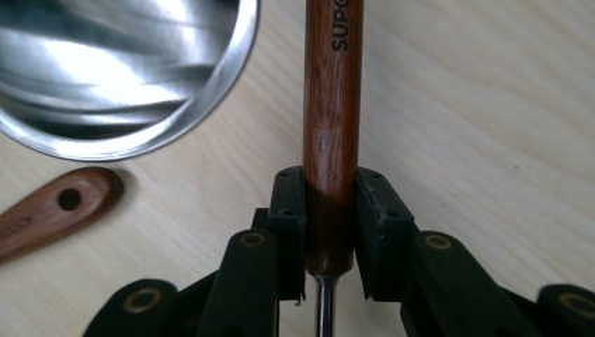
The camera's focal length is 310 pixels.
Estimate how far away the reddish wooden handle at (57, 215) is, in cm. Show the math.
True size: about 2.2 cm
Endpoints: (43, 188), (67, 235)
Size in the image = sqrt((67 - 43)^2 + (235 - 188)^2) = 53 px
Depth = focal length * true size / size in the image = 310 * 2.2 / 53 = 12.9 cm
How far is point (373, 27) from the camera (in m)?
0.138
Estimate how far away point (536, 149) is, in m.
0.132
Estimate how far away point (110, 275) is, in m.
0.136
